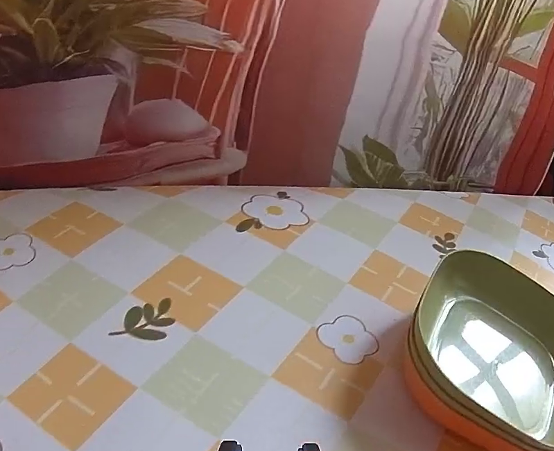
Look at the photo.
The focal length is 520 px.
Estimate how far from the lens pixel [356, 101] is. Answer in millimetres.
603 millimetres.
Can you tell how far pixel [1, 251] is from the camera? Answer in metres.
0.35 metres.
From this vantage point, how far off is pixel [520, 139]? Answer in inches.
28 inches.
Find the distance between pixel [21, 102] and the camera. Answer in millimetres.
431 millimetres.
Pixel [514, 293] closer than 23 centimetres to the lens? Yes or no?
No.
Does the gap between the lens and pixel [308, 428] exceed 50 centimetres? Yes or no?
No.
